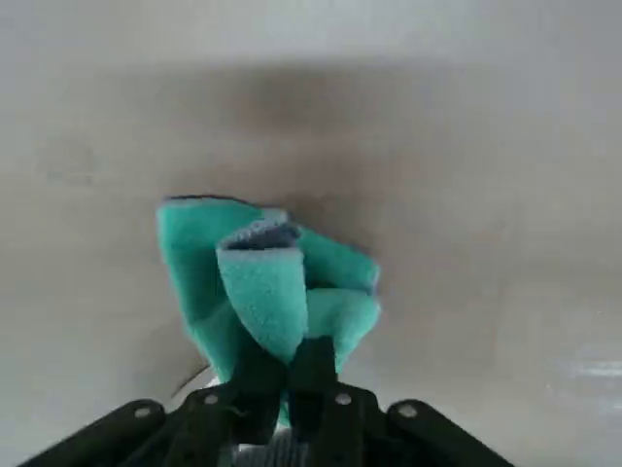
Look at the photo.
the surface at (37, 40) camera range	7.3 in
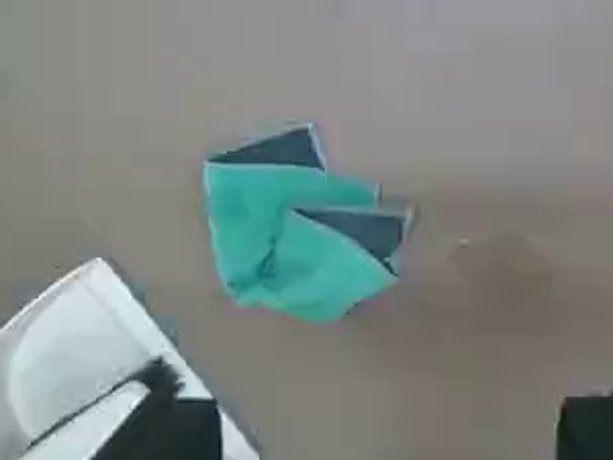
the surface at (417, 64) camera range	23.5 in
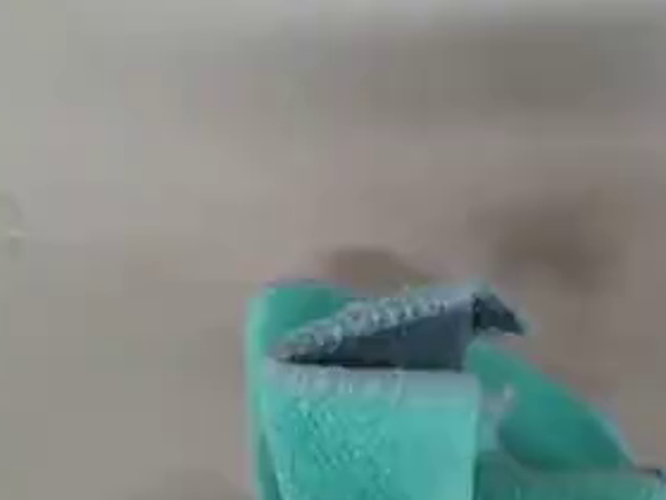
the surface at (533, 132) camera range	11.9 in
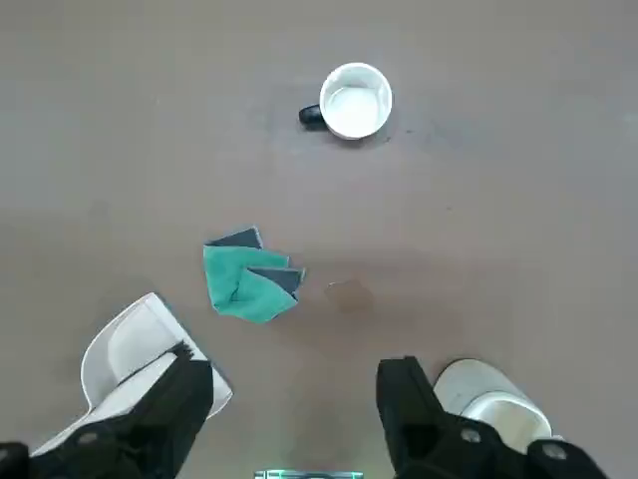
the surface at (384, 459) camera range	27.3 in
